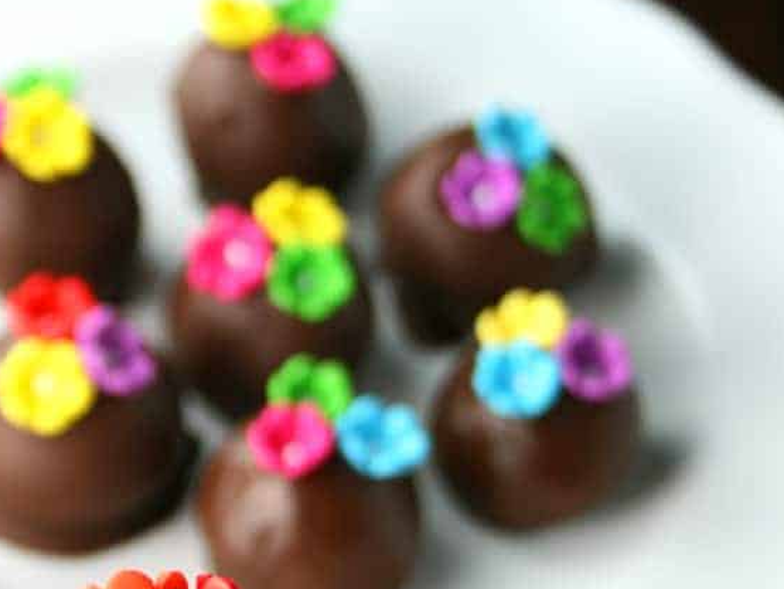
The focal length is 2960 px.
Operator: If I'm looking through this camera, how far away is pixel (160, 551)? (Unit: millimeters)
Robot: About 430 mm
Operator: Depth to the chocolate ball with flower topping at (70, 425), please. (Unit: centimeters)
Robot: About 41.9 cm
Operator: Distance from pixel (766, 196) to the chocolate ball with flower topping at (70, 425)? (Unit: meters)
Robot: About 0.129 m
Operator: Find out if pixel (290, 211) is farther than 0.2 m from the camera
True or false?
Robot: True
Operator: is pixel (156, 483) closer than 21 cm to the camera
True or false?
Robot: False
